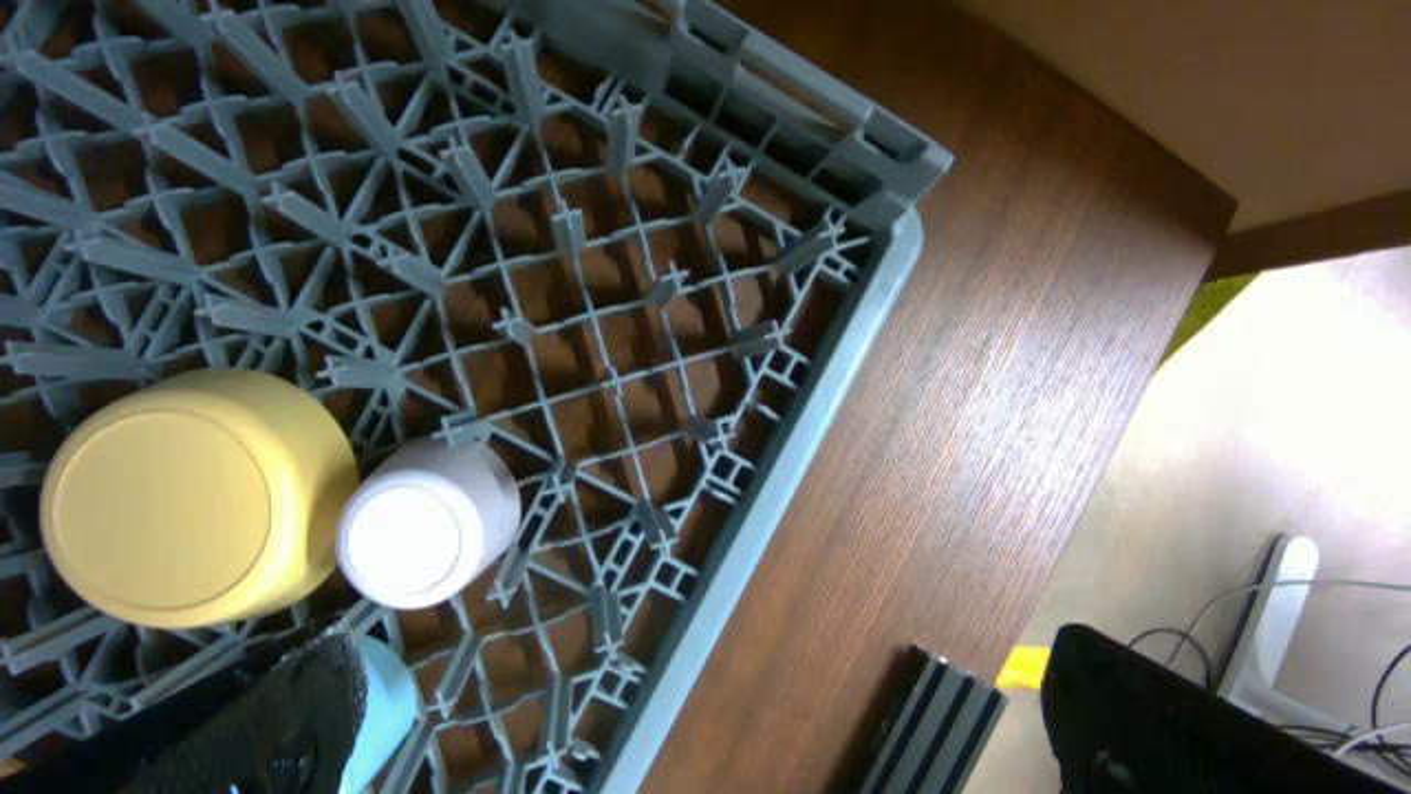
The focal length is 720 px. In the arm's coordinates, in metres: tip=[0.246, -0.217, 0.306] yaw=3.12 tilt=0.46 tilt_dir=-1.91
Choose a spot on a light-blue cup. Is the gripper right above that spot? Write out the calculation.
Light-blue cup: pixel (389, 715)
Going straight down, the gripper lands at: (617, 463)
Gap right in the picture: about -0.108 m
Gap up in the picture: about -0.114 m
Picture right, in the arm's axes = (cos(yaw), sin(yaw)) = (cos(3.12), sin(3.12)) = (-1.000, 0.022)
Picture up, in the arm's axes = (-sin(yaw), cos(yaw)) = (-0.022, -1.000)
Move = gap right * picture right + gap up * picture up = -0.108 * (-1.000, 0.022) + (-0.114) * (-0.022, -1.000) = (0.111, 0.112) m
Target = tip + move = (0.246, -0.217) + (0.111, 0.112) = (0.357, -0.105) m
Length of the move = sqrt(0.111^2 + 0.112^2) = 0.158 m
Lined up (within 0.02 m)? 0.158 >= 0.02, so no
